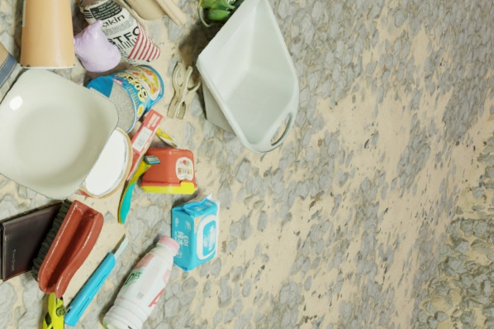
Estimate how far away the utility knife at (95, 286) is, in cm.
128.8
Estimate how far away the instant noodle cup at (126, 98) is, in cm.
119.4
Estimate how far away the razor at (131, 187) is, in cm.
129.3
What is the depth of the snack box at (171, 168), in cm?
133.2
